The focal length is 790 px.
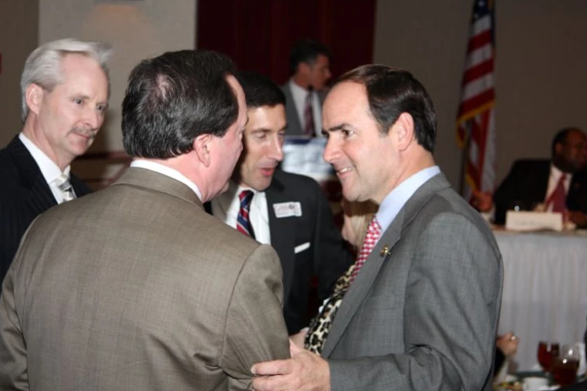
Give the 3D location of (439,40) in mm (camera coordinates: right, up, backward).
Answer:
(1648, 1747, -8901)

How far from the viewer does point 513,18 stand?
909 cm

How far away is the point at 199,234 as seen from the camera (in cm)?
149

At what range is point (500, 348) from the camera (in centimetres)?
294

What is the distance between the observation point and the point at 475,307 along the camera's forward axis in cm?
172

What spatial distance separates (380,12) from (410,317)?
7.50m

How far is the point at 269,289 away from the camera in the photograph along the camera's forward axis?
4.90ft

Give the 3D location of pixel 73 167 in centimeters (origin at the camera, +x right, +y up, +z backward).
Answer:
(-158, 20, -567)

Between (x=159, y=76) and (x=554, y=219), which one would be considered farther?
(x=554, y=219)

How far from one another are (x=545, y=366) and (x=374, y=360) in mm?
1686

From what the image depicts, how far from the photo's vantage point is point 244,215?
9.53 feet

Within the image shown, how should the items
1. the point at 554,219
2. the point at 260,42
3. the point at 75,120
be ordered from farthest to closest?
the point at 260,42 > the point at 554,219 > the point at 75,120

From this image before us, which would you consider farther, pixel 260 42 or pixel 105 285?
pixel 260 42

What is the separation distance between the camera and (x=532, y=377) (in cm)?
316

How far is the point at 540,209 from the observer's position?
5.72 metres

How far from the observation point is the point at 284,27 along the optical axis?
7.82 metres

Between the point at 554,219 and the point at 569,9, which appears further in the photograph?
the point at 569,9

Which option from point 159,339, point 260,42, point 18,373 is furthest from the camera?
point 260,42

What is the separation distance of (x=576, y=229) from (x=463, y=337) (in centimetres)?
431

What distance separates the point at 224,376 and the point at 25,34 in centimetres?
442

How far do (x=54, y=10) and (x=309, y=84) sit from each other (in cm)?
219

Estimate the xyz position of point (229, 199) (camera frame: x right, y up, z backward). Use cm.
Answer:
(-24, -1, -295)

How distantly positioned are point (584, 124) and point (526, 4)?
1.57 m
